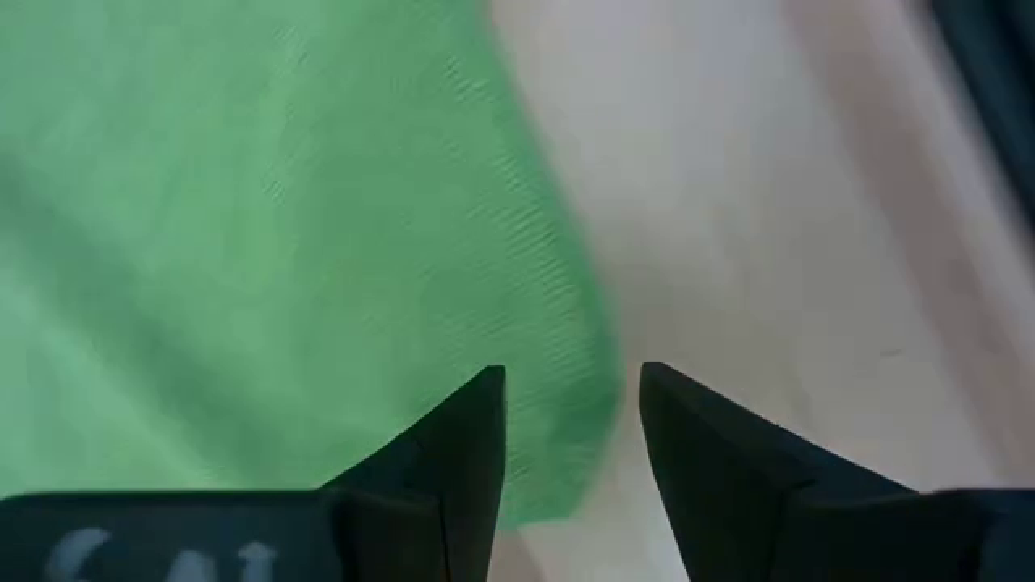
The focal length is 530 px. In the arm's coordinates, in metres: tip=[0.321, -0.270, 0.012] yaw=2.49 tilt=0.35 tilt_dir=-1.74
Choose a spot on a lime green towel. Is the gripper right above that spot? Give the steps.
Lime green towel: pixel (288, 243)
Where the gripper would land: (574, 376)
Offset right in the picture: about -0.072 m
Offset up in the picture: about 0.032 m
Picture right, in the arm's axes = (cos(yaw), sin(yaw)) = (cos(2.49), sin(2.49)) = (-0.795, 0.606)
Picture up, in the arm's axes = (-sin(yaw), cos(yaw)) = (-0.606, -0.795)
Move = offset right * picture right + offset up * picture up = -0.072 * (-0.795, 0.606) + 0.032 * (-0.606, -0.795) = (0.038, -0.069) m
New position = tip + move = (0.321, -0.270) + (0.038, -0.069) = (0.359, -0.339) m
Distance to move = sqrt(0.038^2 + (-0.069)^2) = 0.079 m
Lined up (within 0.02 m)? 0.079 >= 0.02, so no
